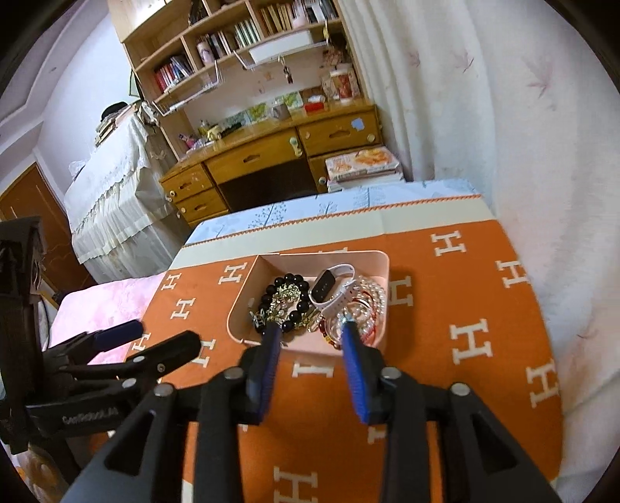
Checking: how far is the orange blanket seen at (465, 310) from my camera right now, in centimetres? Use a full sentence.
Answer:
The distance between the lens and the orange blanket seen at (465, 310) is 22.8 cm.
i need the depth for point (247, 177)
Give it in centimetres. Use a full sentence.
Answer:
Looking through the camera, point (247, 177) is about 131.9 cm away.
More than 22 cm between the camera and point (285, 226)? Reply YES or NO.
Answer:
YES.
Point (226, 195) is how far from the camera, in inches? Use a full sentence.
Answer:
Point (226, 195) sits 47.0 in from the camera.
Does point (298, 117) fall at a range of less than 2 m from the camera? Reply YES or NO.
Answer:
YES.
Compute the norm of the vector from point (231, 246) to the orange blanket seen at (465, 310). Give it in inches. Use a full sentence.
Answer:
The straight-line distance between point (231, 246) and the orange blanket seen at (465, 310) is 16.5 in.
